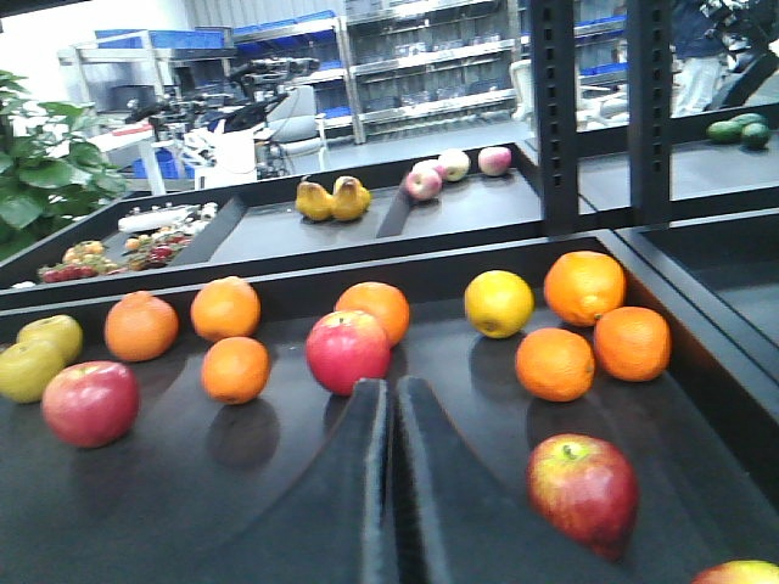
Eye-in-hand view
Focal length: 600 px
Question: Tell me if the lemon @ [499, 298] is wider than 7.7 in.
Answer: no

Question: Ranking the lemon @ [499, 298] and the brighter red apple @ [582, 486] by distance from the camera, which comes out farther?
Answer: the lemon

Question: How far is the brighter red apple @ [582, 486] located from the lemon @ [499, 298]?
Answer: 35.4 cm

